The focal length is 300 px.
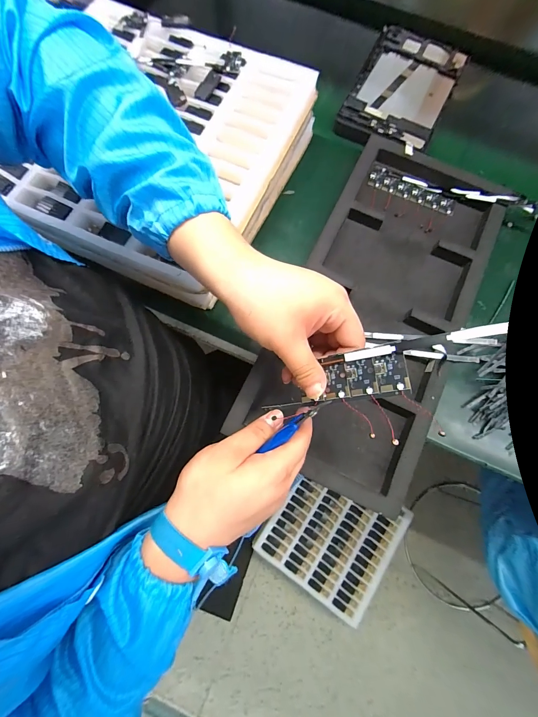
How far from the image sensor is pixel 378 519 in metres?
0.872

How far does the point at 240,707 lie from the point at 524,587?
0.903 metres

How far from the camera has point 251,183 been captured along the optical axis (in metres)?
0.351

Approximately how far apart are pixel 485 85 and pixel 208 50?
1.645 ft

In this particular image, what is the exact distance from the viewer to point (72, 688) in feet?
0.702

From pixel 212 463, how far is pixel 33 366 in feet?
0.476

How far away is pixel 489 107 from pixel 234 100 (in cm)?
48.0

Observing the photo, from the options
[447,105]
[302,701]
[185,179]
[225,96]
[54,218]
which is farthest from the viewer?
[302,701]

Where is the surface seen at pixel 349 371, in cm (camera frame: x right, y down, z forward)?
(6.4, 1.0, 23.8)

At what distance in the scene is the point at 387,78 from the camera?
505 mm

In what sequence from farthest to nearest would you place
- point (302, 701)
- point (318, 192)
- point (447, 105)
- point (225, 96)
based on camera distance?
point (302, 701) → point (447, 105) → point (318, 192) → point (225, 96)

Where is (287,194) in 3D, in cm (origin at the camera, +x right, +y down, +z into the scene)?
(2.9, -25.6, 46.5)

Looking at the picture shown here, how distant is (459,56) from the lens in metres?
0.529

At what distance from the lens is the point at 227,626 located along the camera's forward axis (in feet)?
3.151

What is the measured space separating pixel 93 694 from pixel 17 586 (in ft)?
0.409

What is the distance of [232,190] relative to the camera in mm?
346

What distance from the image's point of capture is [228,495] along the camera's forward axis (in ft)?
0.744

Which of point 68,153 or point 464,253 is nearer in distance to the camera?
point 68,153

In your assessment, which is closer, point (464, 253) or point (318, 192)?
point (464, 253)

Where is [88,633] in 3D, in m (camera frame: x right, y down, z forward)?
(-0.138, 0.210, 0.228)

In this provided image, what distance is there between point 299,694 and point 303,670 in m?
0.066

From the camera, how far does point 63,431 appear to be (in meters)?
0.204

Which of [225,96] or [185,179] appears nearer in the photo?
[185,179]
